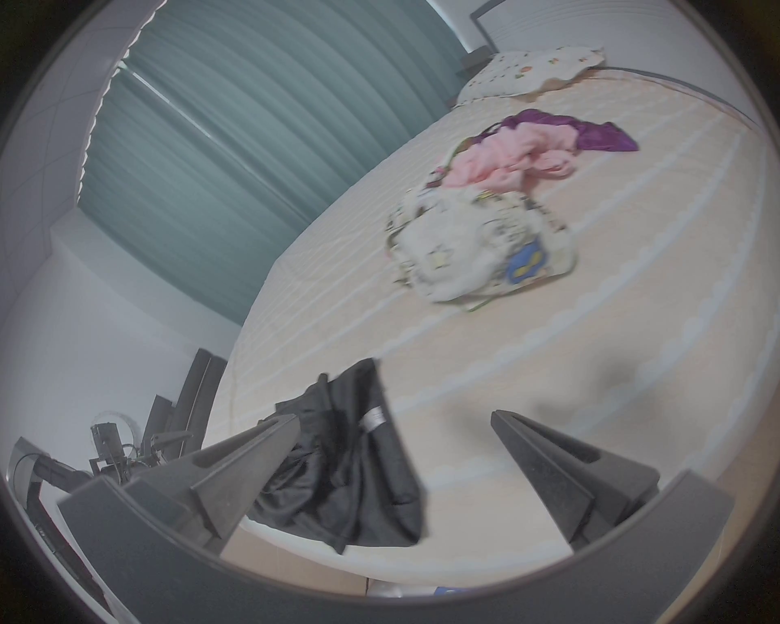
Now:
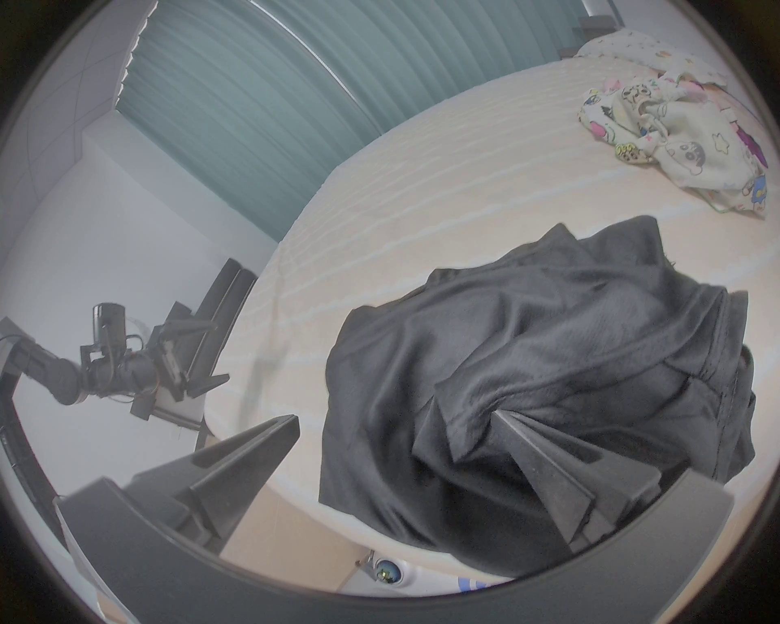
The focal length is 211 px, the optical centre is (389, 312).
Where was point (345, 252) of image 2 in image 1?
[264, 370]
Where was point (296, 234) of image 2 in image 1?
[245, 338]
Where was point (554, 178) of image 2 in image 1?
[352, 315]
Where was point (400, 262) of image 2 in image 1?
[282, 384]
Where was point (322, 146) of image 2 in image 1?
[264, 239]
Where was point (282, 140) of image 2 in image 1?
[229, 237]
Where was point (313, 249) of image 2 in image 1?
[251, 360]
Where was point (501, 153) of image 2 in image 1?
[341, 283]
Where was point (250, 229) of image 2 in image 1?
[214, 318]
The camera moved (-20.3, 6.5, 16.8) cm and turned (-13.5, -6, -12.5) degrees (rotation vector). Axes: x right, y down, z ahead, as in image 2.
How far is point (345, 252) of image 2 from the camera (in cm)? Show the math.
In image 1: (264, 370)
Lens distortion: too large to triangulate
Depth ≈ 35.7 cm
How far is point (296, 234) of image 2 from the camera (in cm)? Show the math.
In image 1: (245, 338)
Lens distortion: too large to triangulate
Depth ≈ 69.9 cm
